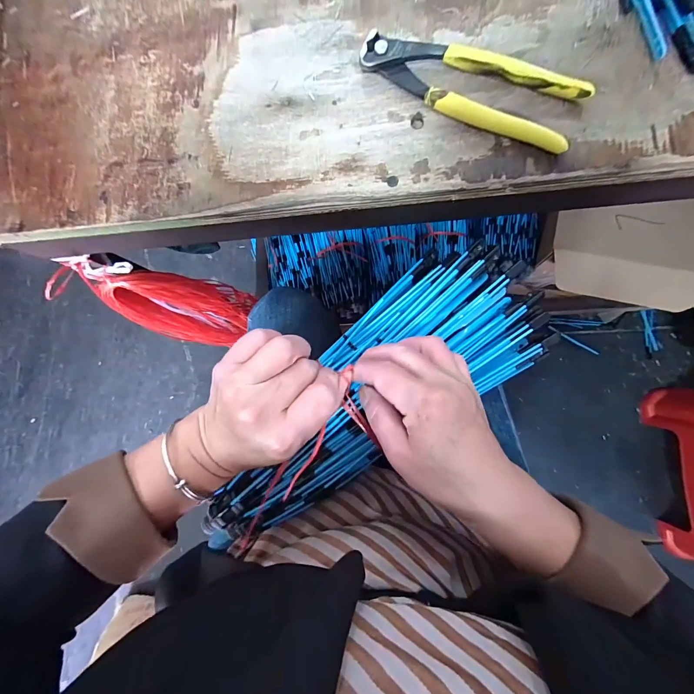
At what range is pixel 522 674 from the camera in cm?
14.5

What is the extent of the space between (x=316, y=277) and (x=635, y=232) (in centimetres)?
64.9

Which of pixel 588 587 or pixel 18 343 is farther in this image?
pixel 18 343

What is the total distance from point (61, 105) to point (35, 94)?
0.03 metres

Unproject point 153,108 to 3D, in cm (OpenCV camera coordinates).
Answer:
(-16.7, -20.7, 29.2)

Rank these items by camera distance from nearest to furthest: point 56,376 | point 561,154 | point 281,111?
point 561,154, point 281,111, point 56,376

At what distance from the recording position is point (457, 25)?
0.864 feet

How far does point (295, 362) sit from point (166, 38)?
32.4 cm

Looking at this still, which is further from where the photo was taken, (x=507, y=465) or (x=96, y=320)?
(x=96, y=320)

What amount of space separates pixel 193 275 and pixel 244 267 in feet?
0.60

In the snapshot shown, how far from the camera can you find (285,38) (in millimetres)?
284

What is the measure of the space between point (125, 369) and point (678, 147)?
4.493ft

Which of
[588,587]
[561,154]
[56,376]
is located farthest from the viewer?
[56,376]

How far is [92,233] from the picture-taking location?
0.30 m

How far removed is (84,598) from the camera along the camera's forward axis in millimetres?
213

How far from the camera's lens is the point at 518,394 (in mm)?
950

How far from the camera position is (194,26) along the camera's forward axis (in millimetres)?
296

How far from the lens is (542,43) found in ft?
0.83

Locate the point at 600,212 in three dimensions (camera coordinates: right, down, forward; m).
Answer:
(0.497, -0.264, 0.664)

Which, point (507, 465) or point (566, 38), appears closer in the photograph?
point (507, 465)

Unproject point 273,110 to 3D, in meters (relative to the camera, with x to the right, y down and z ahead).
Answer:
(-0.060, -0.194, 0.277)

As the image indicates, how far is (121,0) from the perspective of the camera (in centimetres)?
31.2

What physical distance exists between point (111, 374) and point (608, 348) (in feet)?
5.12
